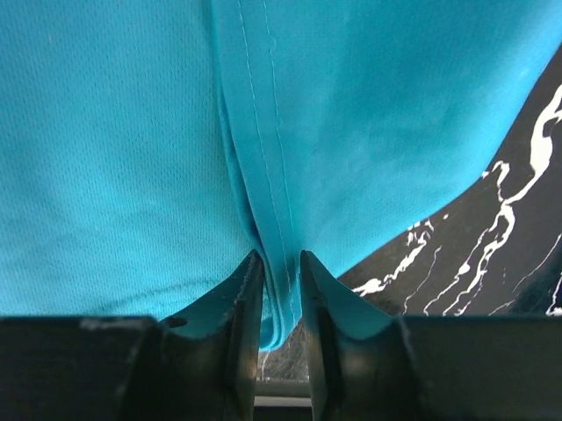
distance camera the t-shirt at column 114, row 132
[millimetres]

about 111 millimetres

If I drew a straight line from the spot at column 479, row 260 to the t-shirt at column 114, row 132, how long would it be in millimetres?

about 192 millimetres

From where this photo was taken, how far away is the spot at column 526, row 33 in millimetres?

about 115 millimetres

Is the camera more than 310 millimetres away from the spot at column 479, row 260? (Y/N)

N

Depth check: which is nearer the camera, the spot at column 43, row 268 or the spot at column 411, row 291?

the spot at column 43, row 268

What is the direct line distance between the spot at column 86, row 209 and the spot at column 526, row 33 in millimetres?

about 162 millimetres

Taking 60 millimetres as the threshold, is the spot at column 121, row 275 beyond it from the camera? (Y/N)

Y

how far away is the spot at column 86, row 209 from the camera in this shot
[millimetres]

about 120 millimetres

